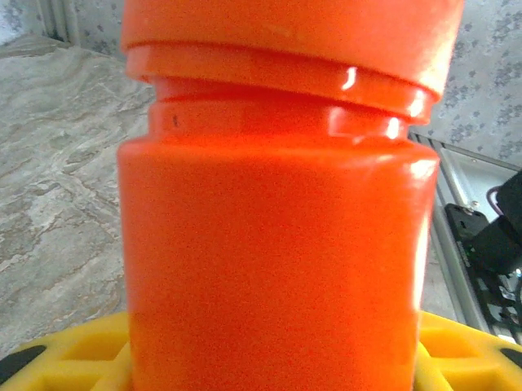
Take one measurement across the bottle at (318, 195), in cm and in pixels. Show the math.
Actual span ≈ 5.2 cm
Endpoints: (120, 195), (434, 195)
Span in the image = 434 - 120 = 314 px
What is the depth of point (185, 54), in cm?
4.7
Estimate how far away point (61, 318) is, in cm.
26.1
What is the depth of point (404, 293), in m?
0.05
